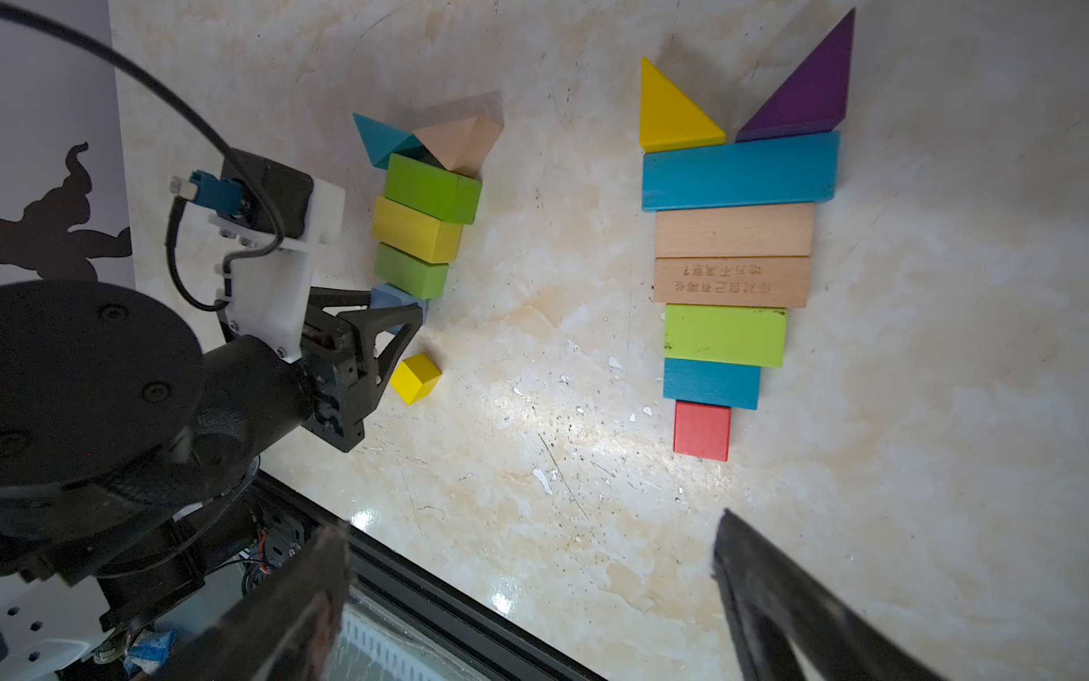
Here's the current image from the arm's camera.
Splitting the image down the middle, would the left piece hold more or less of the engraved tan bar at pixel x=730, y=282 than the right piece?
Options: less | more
less
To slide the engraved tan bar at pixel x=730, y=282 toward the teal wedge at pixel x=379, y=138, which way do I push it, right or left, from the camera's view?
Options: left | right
left
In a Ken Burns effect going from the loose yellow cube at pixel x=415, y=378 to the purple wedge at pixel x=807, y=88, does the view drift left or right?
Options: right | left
right
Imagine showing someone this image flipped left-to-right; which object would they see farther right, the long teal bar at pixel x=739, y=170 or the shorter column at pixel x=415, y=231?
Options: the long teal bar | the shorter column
the shorter column
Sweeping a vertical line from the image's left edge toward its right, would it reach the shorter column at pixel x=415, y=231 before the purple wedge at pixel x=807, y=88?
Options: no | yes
yes
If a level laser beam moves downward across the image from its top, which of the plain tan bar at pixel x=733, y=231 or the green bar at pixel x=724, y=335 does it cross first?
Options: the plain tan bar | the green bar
the plain tan bar
